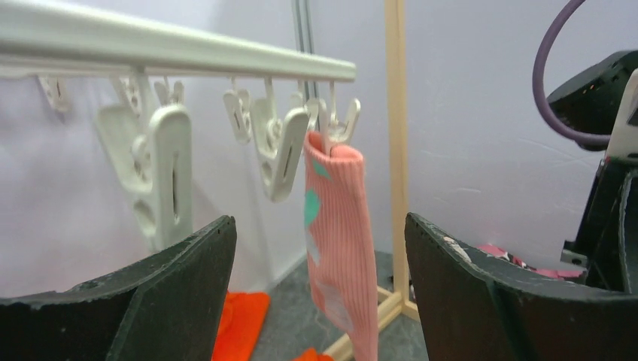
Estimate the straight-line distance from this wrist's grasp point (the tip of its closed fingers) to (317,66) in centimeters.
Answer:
8.8

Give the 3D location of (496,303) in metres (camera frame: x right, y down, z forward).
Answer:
(0.038, 0.027, 0.071)

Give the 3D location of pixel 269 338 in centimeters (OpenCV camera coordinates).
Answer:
(-9.4, 27.2, 55.9)

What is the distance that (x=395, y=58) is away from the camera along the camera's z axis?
1.457ft

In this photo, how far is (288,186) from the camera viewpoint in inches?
6.92

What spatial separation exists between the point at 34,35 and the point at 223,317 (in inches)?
23.21

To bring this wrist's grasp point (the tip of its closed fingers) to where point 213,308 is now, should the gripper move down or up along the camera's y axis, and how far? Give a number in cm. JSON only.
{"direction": "down", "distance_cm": 2.7}

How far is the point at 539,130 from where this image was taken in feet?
1.903

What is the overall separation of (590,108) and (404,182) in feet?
0.889

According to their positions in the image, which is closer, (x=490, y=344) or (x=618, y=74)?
(x=490, y=344)

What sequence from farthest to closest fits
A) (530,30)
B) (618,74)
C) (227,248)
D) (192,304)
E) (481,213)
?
(481,213) → (530,30) → (618,74) → (227,248) → (192,304)

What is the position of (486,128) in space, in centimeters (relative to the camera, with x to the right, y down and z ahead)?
(31.3, -10.3, 62.4)

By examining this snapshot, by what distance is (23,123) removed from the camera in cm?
36.2

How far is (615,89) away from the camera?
239 mm

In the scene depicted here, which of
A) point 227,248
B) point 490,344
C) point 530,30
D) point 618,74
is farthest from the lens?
point 530,30

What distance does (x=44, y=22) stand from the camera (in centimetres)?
7.4

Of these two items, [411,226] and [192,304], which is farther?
[411,226]

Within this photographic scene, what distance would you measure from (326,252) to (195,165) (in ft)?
1.235

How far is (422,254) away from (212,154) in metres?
0.520

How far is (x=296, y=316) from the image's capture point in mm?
607

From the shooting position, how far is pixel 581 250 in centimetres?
22.8

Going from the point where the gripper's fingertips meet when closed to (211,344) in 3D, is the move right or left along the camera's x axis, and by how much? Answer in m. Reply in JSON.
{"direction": "left", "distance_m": 0.038}

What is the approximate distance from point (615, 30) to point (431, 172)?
0.366 metres

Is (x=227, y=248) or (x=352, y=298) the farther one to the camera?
(x=352, y=298)

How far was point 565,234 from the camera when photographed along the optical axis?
2.000 ft

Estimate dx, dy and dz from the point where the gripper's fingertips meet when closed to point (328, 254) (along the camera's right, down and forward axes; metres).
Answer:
(0.005, 0.038, 0.105)

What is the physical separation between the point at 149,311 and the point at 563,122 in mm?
317
